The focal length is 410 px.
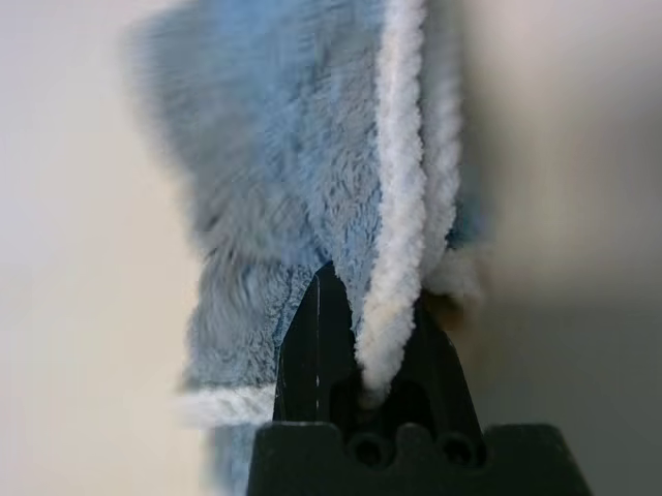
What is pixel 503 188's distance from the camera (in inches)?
4.67

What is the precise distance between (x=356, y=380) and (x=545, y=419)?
0.065 meters

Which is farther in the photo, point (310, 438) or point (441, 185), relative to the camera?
point (441, 185)

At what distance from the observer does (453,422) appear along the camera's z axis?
70 mm

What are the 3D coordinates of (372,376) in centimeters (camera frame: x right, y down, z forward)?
(0.9, 2.5, 7.9)

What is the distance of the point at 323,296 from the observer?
9.8cm

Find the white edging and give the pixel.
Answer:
(393, 186)

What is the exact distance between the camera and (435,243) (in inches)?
4.15

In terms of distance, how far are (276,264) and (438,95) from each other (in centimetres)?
7.2

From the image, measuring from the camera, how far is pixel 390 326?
82mm

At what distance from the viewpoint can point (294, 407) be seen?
0.073 metres

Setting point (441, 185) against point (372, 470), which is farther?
point (441, 185)

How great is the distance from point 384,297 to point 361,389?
1.9 cm

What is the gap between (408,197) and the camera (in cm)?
9.7

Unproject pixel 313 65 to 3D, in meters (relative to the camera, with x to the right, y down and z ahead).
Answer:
(-0.004, -0.061, 0.136)

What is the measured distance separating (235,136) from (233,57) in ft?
0.101

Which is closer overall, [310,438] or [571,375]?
[310,438]

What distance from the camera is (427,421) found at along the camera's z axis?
2.86 inches
